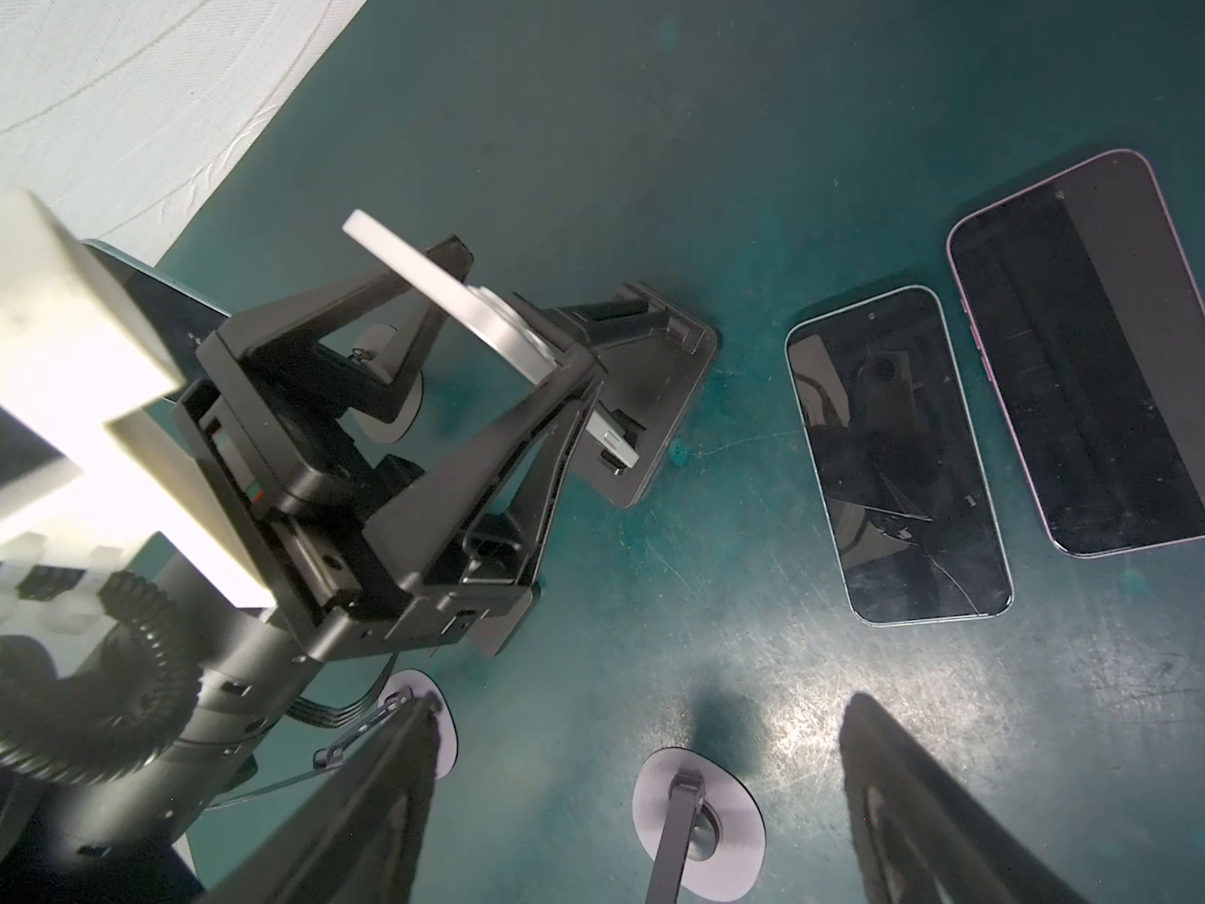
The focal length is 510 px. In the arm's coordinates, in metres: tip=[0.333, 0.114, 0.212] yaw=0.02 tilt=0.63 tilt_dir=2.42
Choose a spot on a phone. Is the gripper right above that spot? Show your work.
Phone: pixel (872, 363)
Where the gripper would land: (808, 516)
Offset right in the picture ≈ 0.029 m
Offset up in the picture ≈ 0.073 m
Picture right, in the arm's axes = (cos(yaw), sin(yaw)) = (cos(0.02), sin(0.02)) = (1.000, 0.020)
Picture up, in the arm's axes = (-sin(yaw), cos(yaw)) = (-0.020, 1.000)
Move = offset right · picture right + offset up · picture up = 0.029 · (1.000, 0.020) + 0.073 · (-0.020, 1.000) = (0.028, 0.074) m
Goal = tip + move = (0.333, 0.114) + (0.028, 0.074) = (0.361, 0.188) m
Distance to move = √(0.028² + 0.074²) = 0.079 m
Lined up (within 0.02 m)? 0.079 ≥ 0.02, so no
